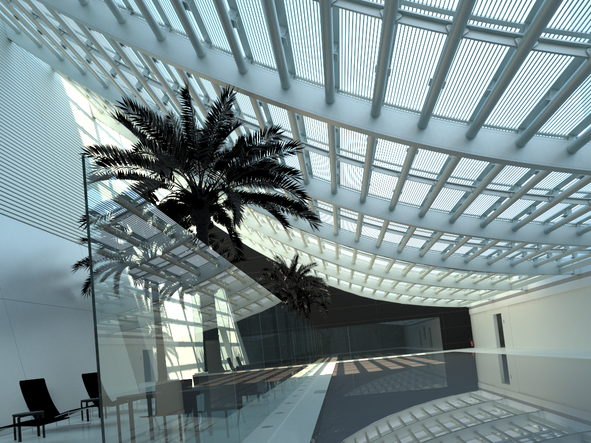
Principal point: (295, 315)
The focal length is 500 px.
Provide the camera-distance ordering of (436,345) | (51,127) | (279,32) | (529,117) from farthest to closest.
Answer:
(436,345) > (51,127) > (529,117) > (279,32)

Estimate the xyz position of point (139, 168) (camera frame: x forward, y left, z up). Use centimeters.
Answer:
(988, 307, 289)

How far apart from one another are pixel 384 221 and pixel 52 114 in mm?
13232

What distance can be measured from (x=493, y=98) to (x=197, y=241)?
222 inches

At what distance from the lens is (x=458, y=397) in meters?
10.0

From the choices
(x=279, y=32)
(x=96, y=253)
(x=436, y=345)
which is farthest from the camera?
(x=436, y=345)

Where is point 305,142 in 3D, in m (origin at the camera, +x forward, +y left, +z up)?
(13.29, -0.27, 4.56)

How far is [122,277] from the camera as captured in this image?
3733 millimetres

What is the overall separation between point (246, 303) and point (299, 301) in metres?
29.1

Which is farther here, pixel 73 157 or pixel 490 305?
pixel 490 305

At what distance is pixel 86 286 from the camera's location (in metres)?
16.4

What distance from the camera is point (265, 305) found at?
11.0m

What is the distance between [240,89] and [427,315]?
3227cm

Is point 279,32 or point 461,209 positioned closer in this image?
point 279,32

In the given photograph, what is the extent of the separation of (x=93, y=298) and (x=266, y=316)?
771cm

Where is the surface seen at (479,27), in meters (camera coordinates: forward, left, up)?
(6.93, -2.54, 3.97)

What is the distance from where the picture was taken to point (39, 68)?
762 inches

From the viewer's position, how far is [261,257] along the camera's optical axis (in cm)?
4160

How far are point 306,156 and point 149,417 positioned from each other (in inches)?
483

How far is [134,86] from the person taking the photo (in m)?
15.2

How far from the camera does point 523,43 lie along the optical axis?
680cm

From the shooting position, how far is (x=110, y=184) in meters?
3.69

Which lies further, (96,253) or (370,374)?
(370,374)
